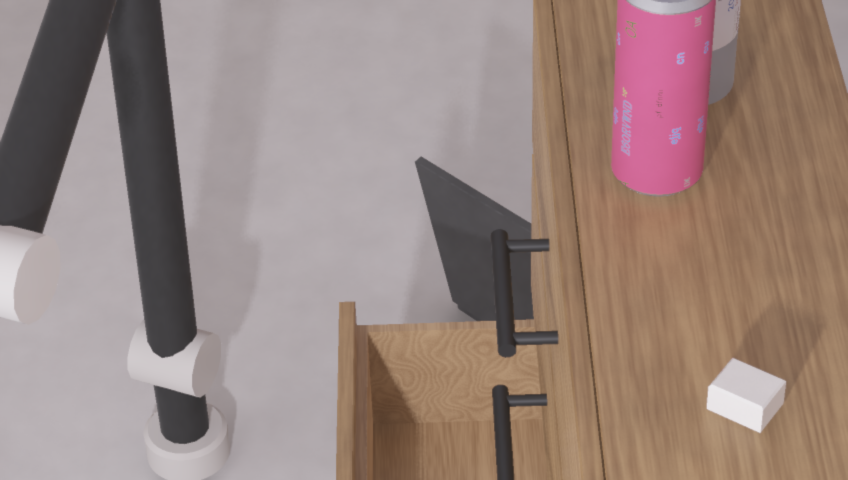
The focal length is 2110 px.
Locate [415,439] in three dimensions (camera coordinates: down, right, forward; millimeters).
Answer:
(153, -7, 1620)

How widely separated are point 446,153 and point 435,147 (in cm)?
1.5

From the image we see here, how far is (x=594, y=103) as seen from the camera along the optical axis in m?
1.28

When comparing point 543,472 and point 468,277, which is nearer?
point 543,472

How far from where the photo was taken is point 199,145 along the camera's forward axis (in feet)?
7.00

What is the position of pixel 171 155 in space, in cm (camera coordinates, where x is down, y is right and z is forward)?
(-6.4, -19.0, 159.2)

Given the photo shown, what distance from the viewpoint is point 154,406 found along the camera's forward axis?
185.8cm

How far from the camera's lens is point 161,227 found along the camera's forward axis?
162.4cm

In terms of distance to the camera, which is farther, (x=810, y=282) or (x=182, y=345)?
(x=182, y=345)

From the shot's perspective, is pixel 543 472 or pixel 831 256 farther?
pixel 543 472

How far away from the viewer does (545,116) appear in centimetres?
128.7

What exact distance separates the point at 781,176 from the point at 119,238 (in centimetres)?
95.1

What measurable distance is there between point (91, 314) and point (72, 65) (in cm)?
64.6

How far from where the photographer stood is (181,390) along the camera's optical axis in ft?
5.64

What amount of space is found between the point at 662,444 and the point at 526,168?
41.07 inches

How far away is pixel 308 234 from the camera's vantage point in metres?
2.03

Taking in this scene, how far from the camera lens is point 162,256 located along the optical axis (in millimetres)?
1642

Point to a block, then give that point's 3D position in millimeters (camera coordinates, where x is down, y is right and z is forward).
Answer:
[746,395], at (78, 162, 1063)
